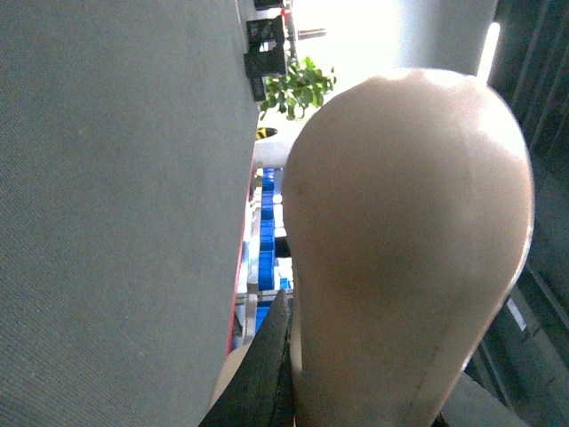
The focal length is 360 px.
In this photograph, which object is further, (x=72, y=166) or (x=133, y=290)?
(x=133, y=290)

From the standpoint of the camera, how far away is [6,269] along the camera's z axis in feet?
0.669

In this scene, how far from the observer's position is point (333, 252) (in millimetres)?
60

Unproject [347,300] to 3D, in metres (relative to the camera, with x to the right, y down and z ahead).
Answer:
(0.009, 0.014, 0.062)

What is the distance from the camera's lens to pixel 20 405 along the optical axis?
0.670 ft

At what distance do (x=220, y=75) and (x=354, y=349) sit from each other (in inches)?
32.70

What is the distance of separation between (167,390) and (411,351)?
38.8 centimetres

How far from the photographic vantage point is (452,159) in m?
0.053

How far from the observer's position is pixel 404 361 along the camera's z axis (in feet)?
0.206

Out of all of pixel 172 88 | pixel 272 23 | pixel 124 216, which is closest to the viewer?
pixel 124 216

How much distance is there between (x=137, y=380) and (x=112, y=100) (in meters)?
0.261

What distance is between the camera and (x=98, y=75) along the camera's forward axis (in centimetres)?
31.4

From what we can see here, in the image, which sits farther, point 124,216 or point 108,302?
point 124,216

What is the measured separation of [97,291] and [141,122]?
19.7 cm

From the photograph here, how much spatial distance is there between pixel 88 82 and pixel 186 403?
362 millimetres

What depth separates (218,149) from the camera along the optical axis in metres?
0.716

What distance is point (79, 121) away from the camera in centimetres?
28.1

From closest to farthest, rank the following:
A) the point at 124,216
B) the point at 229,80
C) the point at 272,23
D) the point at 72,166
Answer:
the point at 72,166 → the point at 124,216 → the point at 229,80 → the point at 272,23

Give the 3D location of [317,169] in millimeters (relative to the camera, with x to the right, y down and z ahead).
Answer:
(4, -9, 62)

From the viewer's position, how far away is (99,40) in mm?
321

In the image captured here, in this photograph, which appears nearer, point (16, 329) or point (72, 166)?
point (16, 329)

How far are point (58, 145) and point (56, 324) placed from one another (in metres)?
0.125

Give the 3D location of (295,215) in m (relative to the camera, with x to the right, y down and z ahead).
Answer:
(0.001, -0.001, 0.064)
